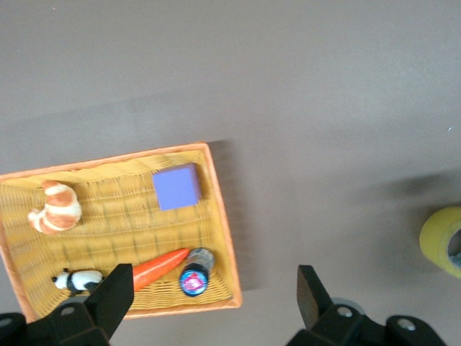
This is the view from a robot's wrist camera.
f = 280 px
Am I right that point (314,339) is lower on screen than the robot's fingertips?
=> yes
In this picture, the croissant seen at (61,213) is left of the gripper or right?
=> left
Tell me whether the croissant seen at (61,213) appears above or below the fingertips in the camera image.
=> above
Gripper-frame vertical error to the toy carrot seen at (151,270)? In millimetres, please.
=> 138 millimetres down
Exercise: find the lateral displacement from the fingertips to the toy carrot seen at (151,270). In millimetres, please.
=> 137 millimetres left
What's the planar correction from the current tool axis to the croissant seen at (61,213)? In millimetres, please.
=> 284 millimetres left / 28 millimetres down
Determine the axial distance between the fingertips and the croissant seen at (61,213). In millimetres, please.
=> 309 millimetres
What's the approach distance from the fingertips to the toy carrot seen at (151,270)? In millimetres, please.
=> 328 millimetres
